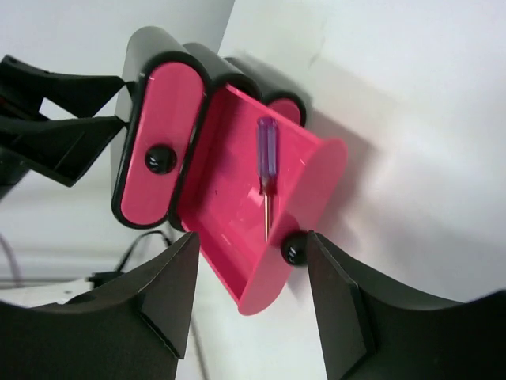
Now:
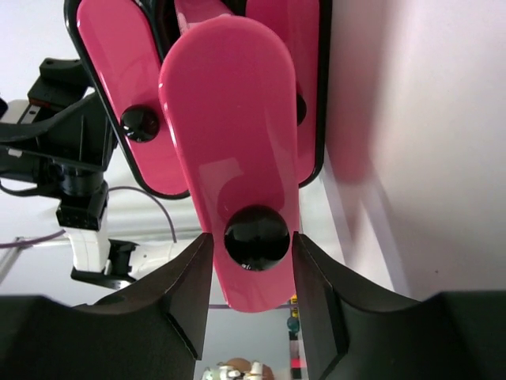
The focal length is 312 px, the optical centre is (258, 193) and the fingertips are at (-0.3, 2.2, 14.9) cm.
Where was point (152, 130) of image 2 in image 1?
[171, 167]
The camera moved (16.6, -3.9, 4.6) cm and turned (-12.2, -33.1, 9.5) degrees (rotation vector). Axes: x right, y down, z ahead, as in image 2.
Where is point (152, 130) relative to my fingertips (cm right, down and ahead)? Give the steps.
In image 1: (171, 167)
Lens distortion: small
Without the rotation = (171, 167) rotated by (12.2, 33.1, -9.5) degrees = (347, 96)
Disparity in x = 347 - 152 = 195 px
Pixels from centre = 347 - 258 = 89 px
Depth = (focal length * move right - pixels from centre * move ahead) / disparity = (312 * 16.6 - 89 * 4.6) / 195 = (5179.2 - 409.4) / 195 = 4769.8 / 195 = 24.5 cm
Right of the camera = (x - centre x) * depth / focal length = (152 - 258) * 24.5 / 312 = -8.3 cm
Down from the camera = (y - centre y) * depth / focal length = (130 - 193) * 24.5 / 312 = -4.9 cm
Offset = (right, down, depth) - fingertips = (-8.3, -4.9, 24.5) - (-0.3, 2.2, 14.9) = (-8.0, -7.1, 9.6) cm
Would the fingertips close on that exact spot? no
